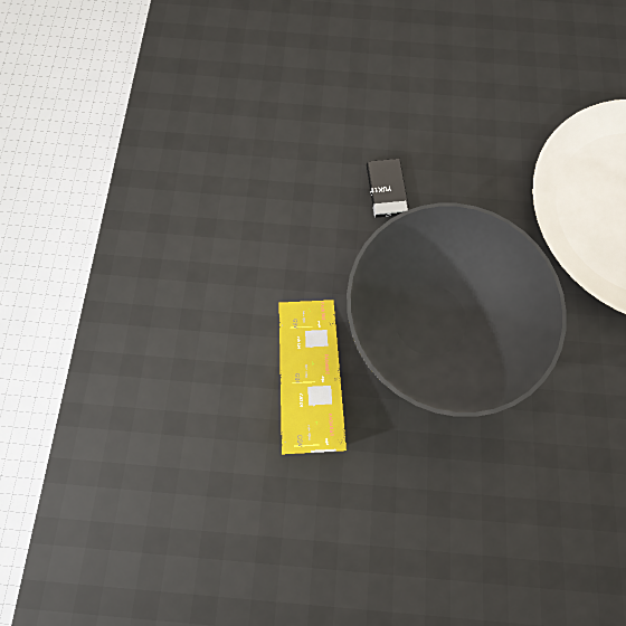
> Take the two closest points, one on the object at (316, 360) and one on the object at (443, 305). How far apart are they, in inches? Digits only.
1.1
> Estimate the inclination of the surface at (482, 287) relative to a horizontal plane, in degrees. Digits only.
40
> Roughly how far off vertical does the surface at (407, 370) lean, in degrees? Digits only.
49
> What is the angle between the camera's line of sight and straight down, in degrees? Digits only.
12
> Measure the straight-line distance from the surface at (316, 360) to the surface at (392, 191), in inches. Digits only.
7.2
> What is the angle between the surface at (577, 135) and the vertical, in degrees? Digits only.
67
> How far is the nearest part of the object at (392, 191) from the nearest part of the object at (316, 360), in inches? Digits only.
3.7
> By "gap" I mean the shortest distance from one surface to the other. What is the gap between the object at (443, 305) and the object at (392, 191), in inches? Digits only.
1.7
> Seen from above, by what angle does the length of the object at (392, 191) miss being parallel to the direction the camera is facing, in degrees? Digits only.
9
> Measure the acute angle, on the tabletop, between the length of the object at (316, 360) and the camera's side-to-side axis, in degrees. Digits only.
87
